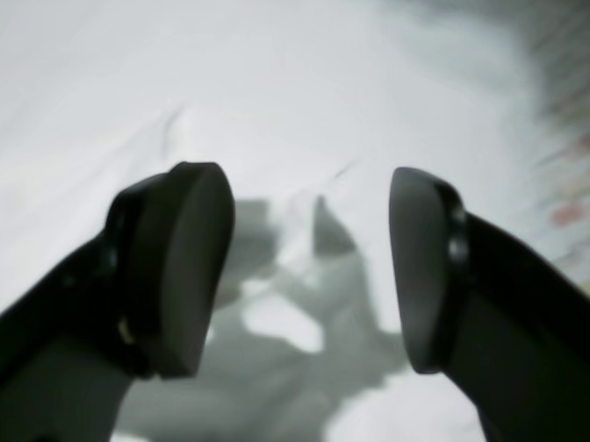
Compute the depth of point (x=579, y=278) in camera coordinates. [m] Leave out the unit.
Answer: 0.292
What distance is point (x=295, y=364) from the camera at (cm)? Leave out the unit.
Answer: 23.4
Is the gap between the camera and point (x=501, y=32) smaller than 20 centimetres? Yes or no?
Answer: no
